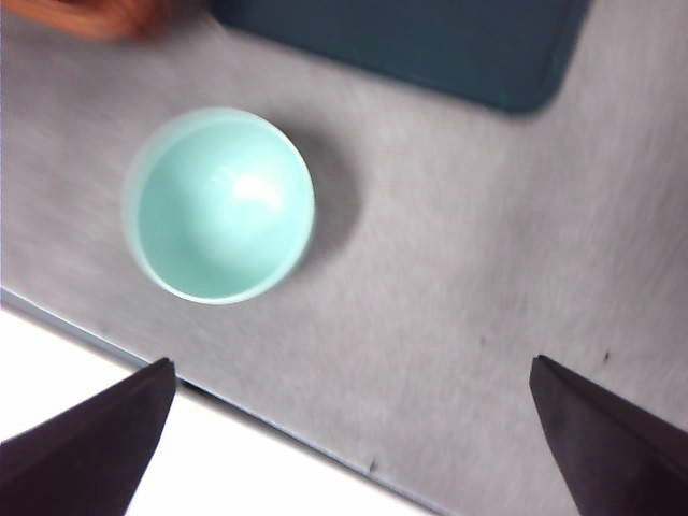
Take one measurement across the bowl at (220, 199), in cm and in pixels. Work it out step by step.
Actual size ≈ 12.9 cm
Edge pixels: (219, 109), (219, 303)
Size in the image = 303 − 109 = 194 px
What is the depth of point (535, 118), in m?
0.331
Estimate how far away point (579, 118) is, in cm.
32.6
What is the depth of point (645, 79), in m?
0.323
